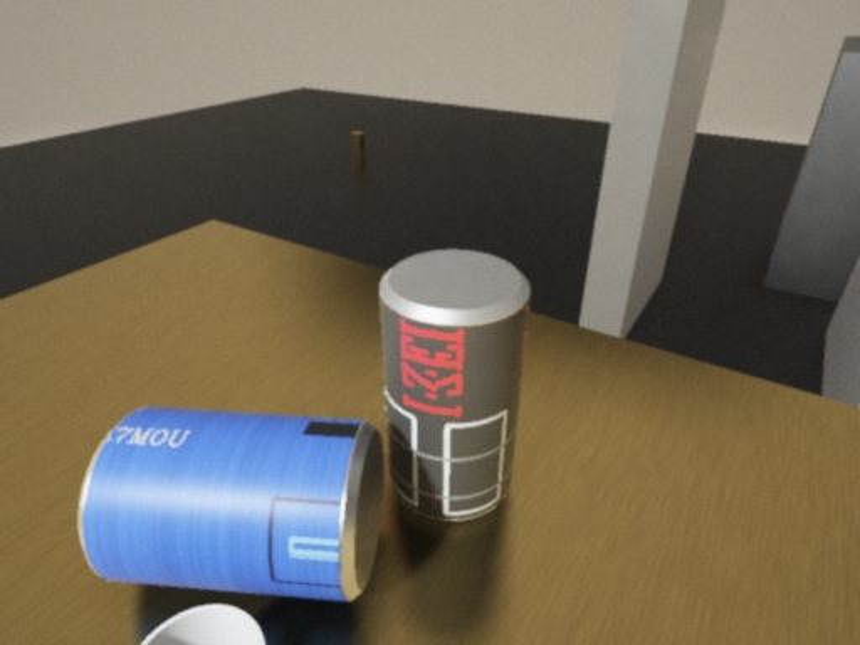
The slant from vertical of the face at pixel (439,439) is 0°.
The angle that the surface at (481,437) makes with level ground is 90°.
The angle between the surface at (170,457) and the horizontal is 19°.
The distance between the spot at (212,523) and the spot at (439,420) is 3.9 inches.
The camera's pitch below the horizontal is 31°.
